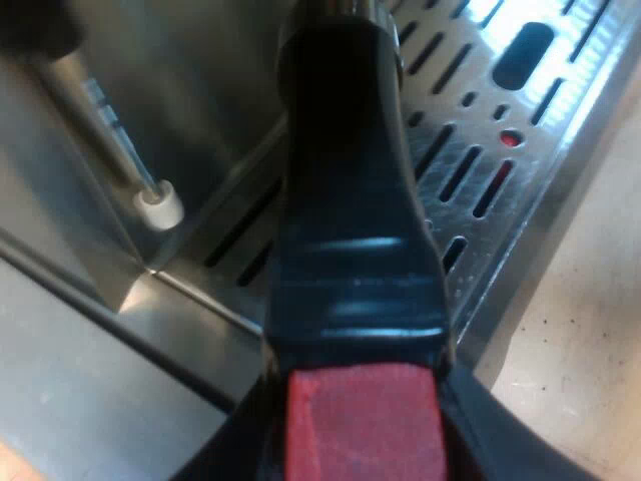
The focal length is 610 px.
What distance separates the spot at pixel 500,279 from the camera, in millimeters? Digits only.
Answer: 241
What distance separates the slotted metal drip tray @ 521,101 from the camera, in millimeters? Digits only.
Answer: 288
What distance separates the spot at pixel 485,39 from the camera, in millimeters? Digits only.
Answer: 312
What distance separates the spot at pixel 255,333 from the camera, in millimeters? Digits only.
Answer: 228
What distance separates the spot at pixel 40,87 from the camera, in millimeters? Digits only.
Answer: 163
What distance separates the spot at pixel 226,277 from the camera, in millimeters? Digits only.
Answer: 240
